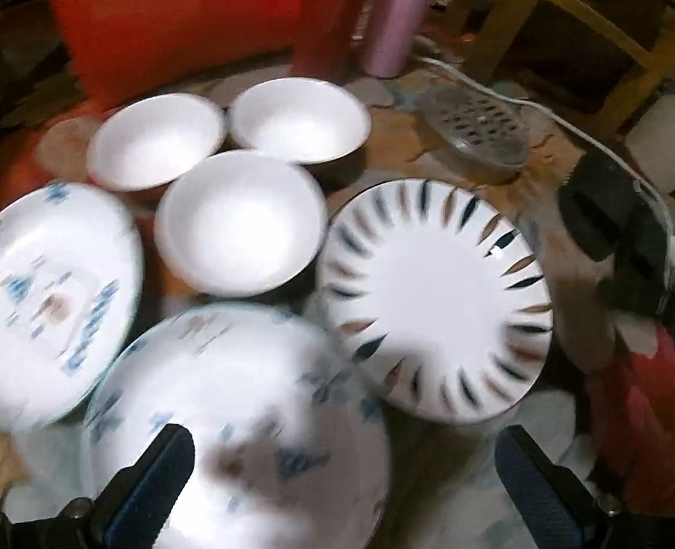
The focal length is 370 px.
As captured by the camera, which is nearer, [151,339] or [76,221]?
[151,339]

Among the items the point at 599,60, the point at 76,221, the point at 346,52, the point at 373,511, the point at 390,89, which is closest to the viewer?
the point at 373,511

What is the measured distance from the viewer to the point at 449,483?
0.228 m

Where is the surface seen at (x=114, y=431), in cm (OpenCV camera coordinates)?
(-13.8, 9.0, 18.1)

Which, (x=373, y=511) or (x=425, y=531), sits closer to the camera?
(x=373, y=511)

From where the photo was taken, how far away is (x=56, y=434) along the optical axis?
0.185 meters

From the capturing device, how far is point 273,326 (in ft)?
0.729

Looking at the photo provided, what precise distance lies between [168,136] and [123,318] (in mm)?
166

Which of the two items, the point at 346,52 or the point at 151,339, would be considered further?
the point at 346,52

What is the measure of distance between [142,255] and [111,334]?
6.8cm

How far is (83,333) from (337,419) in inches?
7.40

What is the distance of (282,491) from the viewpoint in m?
0.199

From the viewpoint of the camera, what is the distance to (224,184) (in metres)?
0.257

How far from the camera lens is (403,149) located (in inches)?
14.37

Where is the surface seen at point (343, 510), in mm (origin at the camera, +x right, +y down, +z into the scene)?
(3, 144, 193)

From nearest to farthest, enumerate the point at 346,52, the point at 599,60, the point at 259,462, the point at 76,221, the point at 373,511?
the point at 373,511
the point at 259,462
the point at 76,221
the point at 346,52
the point at 599,60

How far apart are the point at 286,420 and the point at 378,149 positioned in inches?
10.57

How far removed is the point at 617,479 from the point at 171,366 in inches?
16.55

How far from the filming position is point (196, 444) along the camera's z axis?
20.1 cm

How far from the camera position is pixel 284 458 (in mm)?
209

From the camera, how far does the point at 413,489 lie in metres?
0.222

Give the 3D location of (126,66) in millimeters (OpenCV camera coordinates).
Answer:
(-209, -216, 282)

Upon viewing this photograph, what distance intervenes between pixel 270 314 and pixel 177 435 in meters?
0.126
